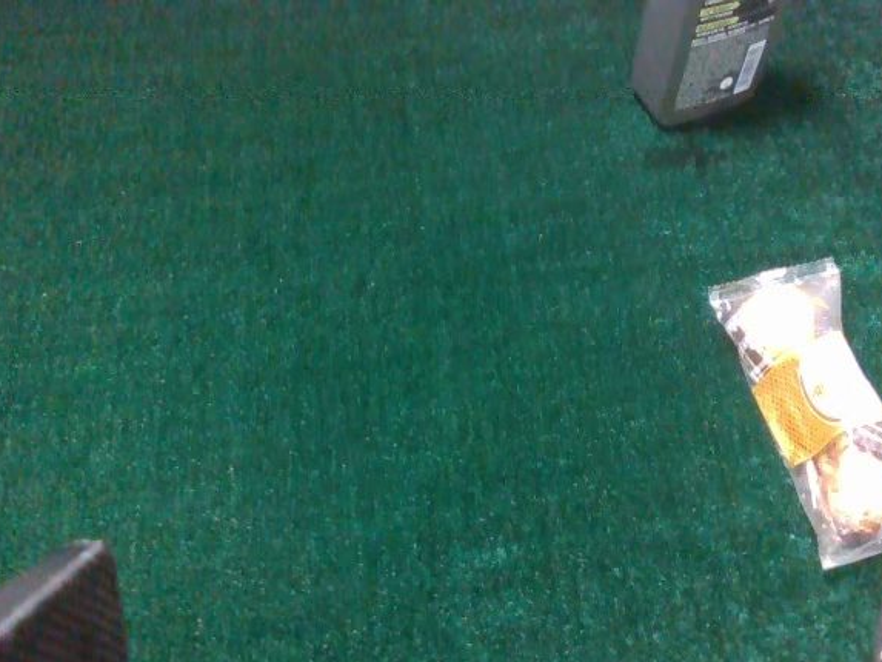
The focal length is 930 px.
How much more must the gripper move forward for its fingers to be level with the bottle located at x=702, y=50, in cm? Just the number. 40.3
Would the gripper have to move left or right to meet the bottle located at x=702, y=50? right
